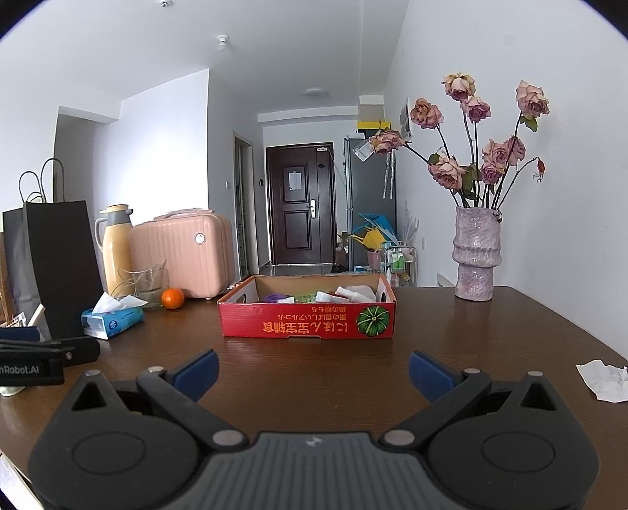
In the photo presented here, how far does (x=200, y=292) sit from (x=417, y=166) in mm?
1914

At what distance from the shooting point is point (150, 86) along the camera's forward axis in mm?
2505

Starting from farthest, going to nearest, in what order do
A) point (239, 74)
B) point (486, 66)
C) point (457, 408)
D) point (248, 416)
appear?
point (239, 74), point (486, 66), point (248, 416), point (457, 408)

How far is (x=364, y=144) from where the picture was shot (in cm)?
298.5

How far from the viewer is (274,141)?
184.11 inches

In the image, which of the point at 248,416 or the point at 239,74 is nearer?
the point at 248,416

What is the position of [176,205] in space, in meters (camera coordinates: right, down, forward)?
(-1.531, -0.860, 2.887)

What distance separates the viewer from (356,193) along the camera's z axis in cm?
315.9

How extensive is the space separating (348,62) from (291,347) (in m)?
3.356

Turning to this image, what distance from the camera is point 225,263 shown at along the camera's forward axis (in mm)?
803

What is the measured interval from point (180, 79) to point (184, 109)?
453 mm

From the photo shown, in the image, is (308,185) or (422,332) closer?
(422,332)

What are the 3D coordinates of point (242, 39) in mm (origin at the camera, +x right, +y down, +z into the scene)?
(-690, -2305, 1974)

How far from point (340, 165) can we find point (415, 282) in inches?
124.10

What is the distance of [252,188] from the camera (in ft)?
13.955

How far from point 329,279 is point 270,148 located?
471.5 centimetres

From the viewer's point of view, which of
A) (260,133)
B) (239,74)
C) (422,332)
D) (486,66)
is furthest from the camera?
(260,133)

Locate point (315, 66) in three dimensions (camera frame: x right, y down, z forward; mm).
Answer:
(-1, -2505, 2697)

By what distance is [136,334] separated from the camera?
55.2 centimetres

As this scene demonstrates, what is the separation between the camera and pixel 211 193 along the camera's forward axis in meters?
2.936

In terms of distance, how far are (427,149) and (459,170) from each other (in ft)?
4.846

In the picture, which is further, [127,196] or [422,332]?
[127,196]

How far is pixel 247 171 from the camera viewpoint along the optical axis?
4175 mm
